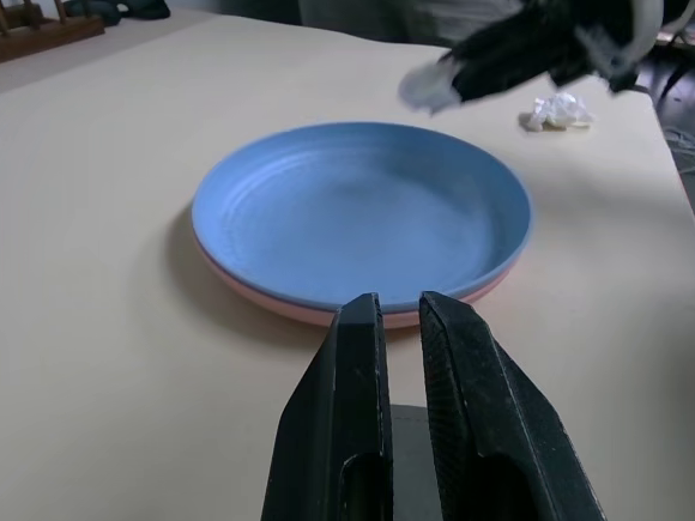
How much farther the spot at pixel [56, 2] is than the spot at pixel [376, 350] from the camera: 0.58 meters.
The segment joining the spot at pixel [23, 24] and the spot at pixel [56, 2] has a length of 0.06 meters.
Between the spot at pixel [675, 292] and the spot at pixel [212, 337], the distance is 0.27 meters.
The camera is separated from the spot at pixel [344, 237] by 0.29 meters.
